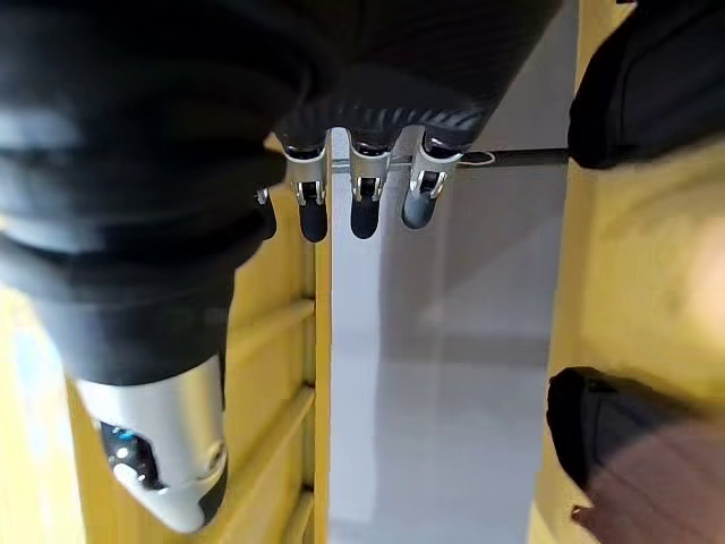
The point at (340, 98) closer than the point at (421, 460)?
Yes

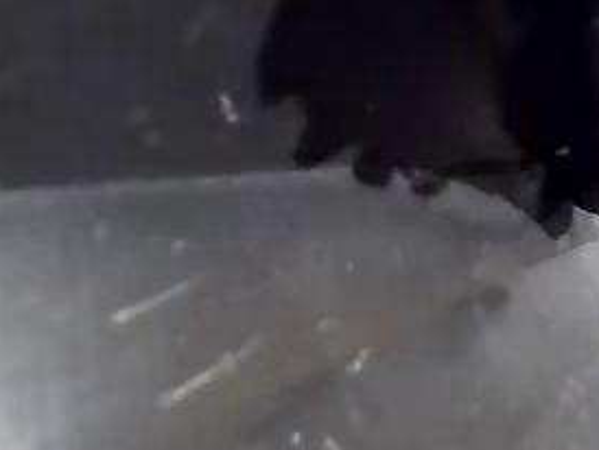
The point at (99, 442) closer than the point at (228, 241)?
Yes

